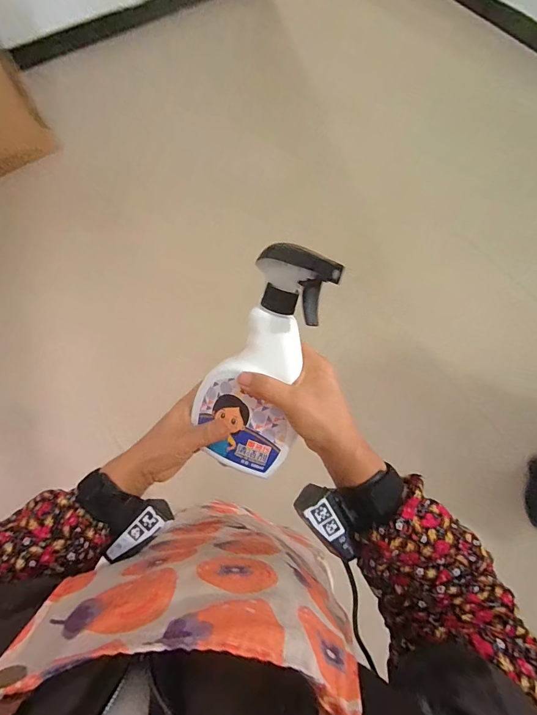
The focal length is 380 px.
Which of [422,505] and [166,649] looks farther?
[422,505]

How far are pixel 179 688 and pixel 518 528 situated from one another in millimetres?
1524

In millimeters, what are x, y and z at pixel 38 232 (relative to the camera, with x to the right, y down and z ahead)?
(-985, -535, 1642)

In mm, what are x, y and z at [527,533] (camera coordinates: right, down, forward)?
(880, 597, 1303)

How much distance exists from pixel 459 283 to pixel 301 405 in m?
1.95

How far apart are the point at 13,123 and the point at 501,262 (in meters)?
2.51

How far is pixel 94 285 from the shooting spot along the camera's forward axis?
1635 millimetres

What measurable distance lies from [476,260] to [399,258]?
0.38 meters

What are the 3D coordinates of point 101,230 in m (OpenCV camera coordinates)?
(-0.709, -0.542, 1.632)

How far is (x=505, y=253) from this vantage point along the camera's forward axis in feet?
6.00

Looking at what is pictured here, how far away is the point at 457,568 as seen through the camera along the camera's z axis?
0.32 meters

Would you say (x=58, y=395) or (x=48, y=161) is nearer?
(x=58, y=395)

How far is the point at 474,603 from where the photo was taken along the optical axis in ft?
1.01

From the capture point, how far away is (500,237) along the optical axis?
1.86 metres

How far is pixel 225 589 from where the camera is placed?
26.5cm

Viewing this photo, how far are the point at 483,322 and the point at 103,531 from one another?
1958mm

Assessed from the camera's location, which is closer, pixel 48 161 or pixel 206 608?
pixel 206 608

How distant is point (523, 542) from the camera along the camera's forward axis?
130.6 centimetres

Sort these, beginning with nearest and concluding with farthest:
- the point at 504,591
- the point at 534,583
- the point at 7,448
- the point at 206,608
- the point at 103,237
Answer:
the point at 206,608 < the point at 504,591 < the point at 534,583 < the point at 7,448 < the point at 103,237

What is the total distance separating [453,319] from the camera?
1980 mm

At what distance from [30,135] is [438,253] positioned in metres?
2.25

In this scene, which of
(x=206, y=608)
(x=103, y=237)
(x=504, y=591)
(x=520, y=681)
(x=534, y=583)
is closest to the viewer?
(x=206, y=608)

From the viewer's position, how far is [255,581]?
0.28 meters
